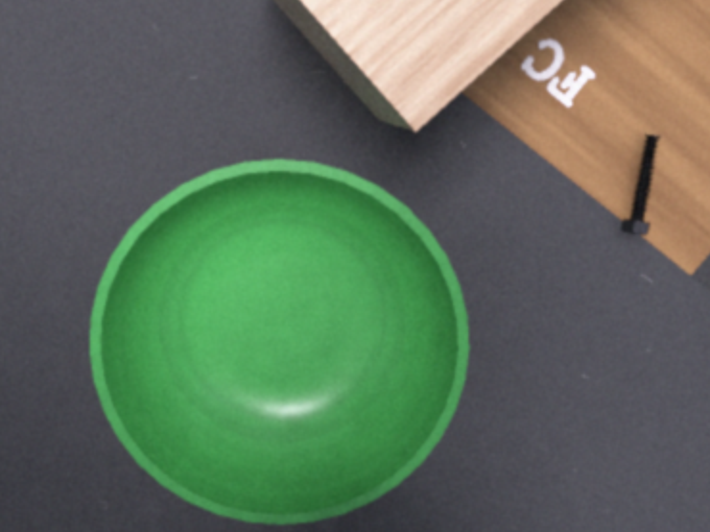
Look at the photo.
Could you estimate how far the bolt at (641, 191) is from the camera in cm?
24.8

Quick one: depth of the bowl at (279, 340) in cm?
25.3

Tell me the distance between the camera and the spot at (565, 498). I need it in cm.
27.6

